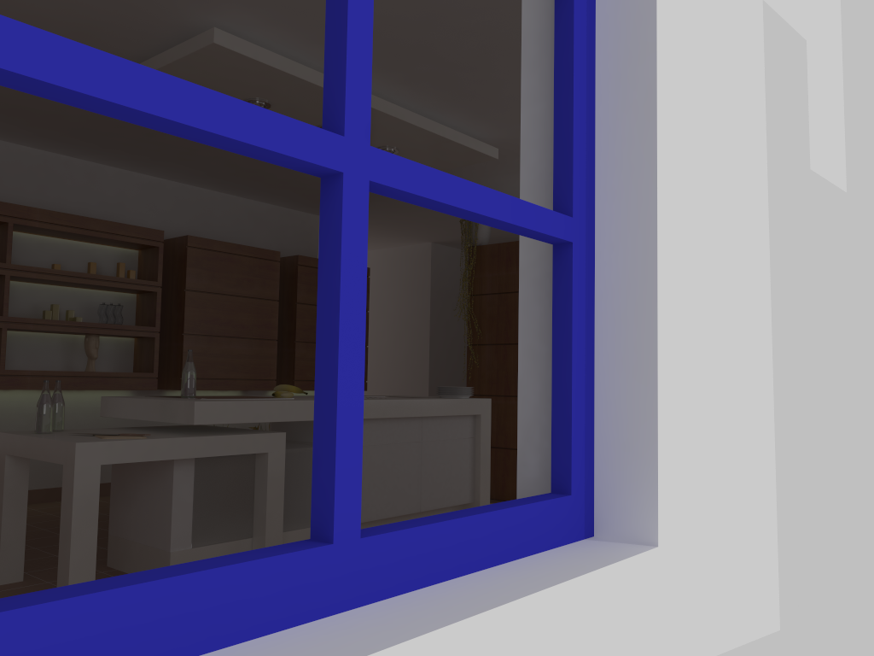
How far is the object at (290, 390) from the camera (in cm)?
412.1
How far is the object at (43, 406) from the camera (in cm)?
328.9
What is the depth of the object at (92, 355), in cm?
541.3
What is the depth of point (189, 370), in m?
3.643
